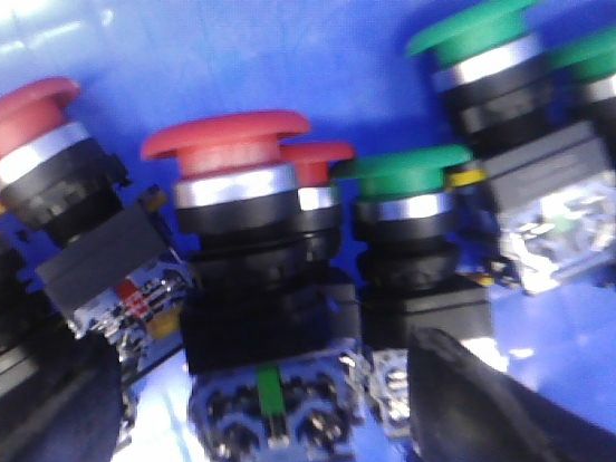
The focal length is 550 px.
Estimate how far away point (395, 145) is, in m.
0.173
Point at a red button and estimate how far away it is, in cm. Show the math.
Position in the image: (218, 144)
Edges: (144, 158), (309, 127)
Size in pixels = √((309 - 144)² + (158 - 127)²) = 168 px
Physical size ≈ 3.6 cm
Depth = focal length · physical size / size in pixels = 550 · 3.6 / 168 = 11.8 cm
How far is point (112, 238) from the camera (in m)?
0.140
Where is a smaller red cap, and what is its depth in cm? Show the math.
Position in the image: (311, 156)
Edges: (316, 141), (321, 186)
Size in pixels = √((321 - 316)² + (186 - 141)²) = 45 px
Physical size ≈ 1.2 cm
Depth = focal length · physical size / size in pixels = 550 · 1.2 / 45 = 14.7 cm
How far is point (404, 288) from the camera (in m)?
0.149
